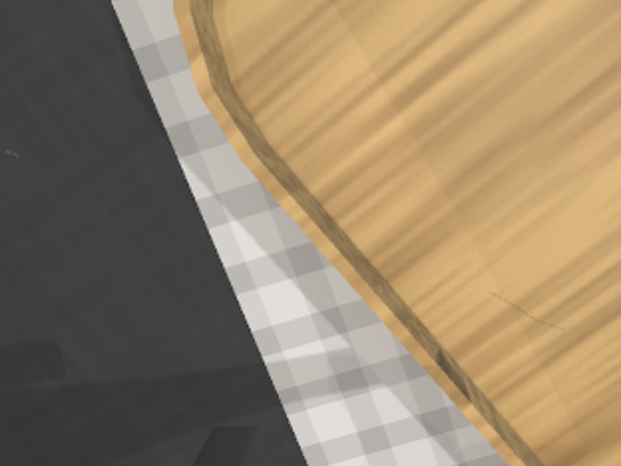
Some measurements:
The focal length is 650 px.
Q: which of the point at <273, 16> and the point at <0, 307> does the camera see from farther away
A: The point at <0, 307>.
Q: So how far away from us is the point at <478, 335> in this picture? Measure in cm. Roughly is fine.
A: About 16 centimeters.
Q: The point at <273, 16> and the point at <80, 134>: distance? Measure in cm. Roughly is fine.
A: About 6 centimeters.
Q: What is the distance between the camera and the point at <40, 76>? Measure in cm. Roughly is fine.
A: About 17 centimeters.
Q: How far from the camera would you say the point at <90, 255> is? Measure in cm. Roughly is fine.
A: About 18 centimeters.
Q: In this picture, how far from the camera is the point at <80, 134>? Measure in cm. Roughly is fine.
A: About 17 centimeters.
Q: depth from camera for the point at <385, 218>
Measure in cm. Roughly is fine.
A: About 16 centimeters.
